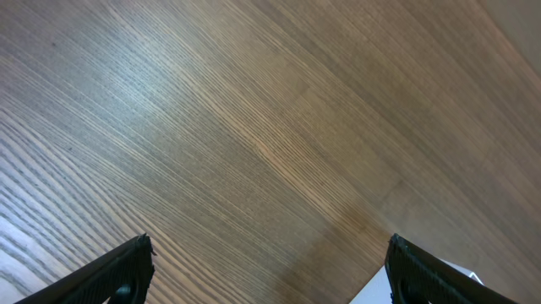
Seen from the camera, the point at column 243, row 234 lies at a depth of 28.9 cm.
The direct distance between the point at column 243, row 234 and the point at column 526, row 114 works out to 45.2 cm.
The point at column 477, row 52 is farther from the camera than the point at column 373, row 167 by 5.5 cm.
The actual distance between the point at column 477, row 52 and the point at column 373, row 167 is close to 24.2 cm.
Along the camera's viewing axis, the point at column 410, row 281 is 8.0 cm out.
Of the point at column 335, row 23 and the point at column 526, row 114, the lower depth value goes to the point at column 335, row 23.
